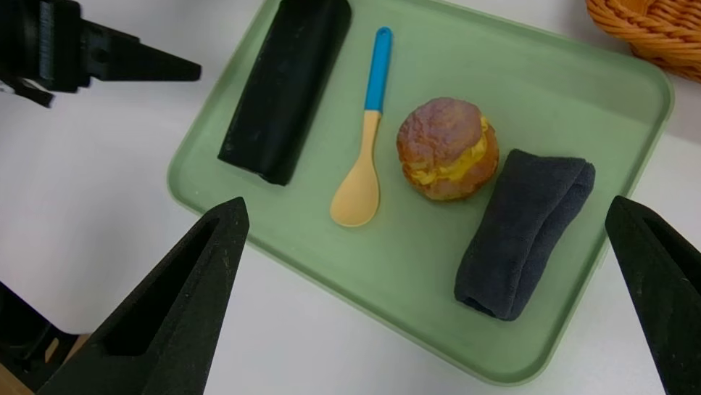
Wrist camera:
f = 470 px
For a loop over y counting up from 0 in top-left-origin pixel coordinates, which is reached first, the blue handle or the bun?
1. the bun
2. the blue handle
2
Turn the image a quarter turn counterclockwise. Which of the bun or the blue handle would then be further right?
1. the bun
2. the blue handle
1
